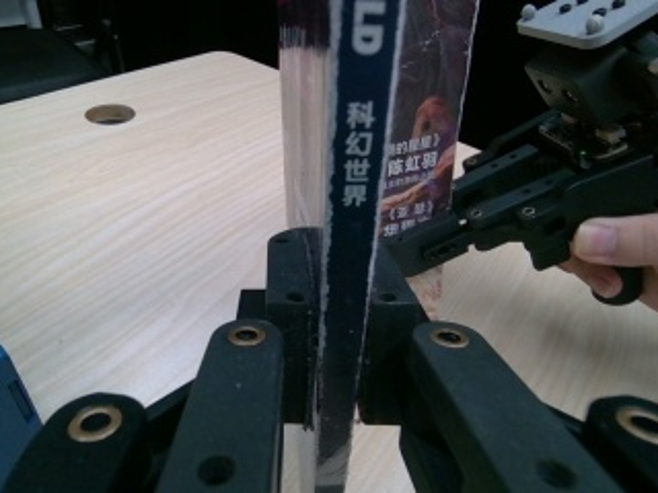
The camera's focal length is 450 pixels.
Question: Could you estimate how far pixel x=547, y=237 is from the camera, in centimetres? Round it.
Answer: Approximately 21 cm.

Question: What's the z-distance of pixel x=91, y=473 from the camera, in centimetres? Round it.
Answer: Pixel x=91, y=473 sits about 5 cm away.

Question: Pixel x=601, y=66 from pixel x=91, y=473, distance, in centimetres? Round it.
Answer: roughly 21 cm

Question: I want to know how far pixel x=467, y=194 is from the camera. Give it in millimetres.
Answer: 247 mm from the camera.

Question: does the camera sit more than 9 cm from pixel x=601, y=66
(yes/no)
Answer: Yes.

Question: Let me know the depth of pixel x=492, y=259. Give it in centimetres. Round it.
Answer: 36 cm from the camera.

